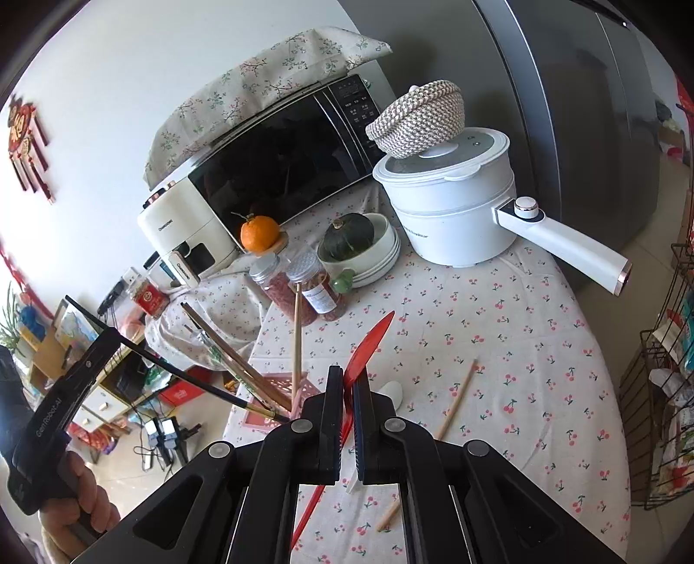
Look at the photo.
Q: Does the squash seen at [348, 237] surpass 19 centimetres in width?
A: Nope.
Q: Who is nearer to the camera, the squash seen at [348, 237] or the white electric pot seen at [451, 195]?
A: the white electric pot
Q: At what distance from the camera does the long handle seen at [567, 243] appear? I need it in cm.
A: Approximately 22.5 centimetres.
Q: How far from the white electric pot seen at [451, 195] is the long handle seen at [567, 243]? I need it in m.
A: Looks like 0.164 metres.
